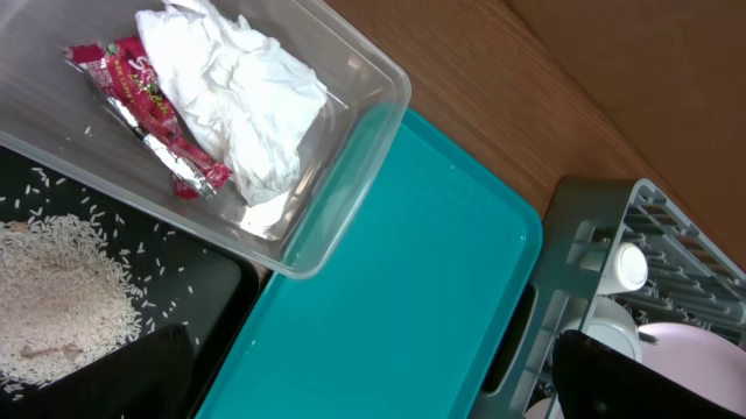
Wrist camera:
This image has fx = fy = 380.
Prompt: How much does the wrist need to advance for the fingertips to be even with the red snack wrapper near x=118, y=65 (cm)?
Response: 22.0 cm

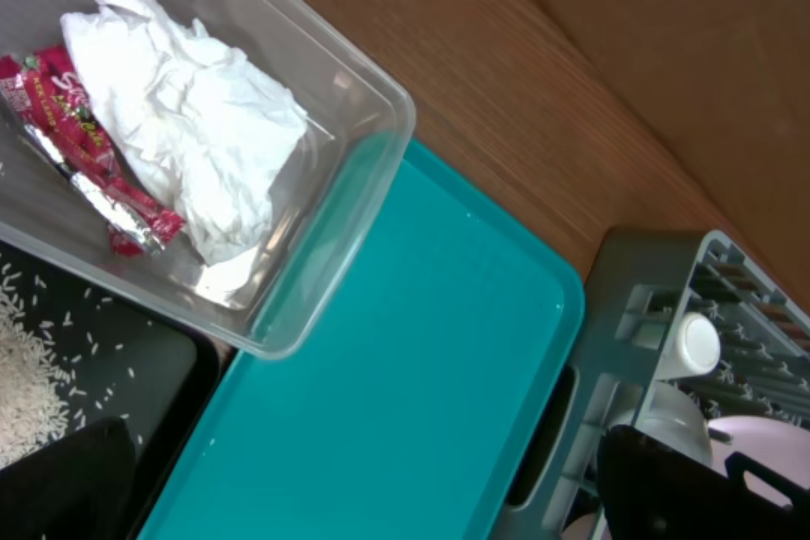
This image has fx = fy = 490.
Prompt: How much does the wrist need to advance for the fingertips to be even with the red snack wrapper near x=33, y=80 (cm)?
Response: 21.9 cm

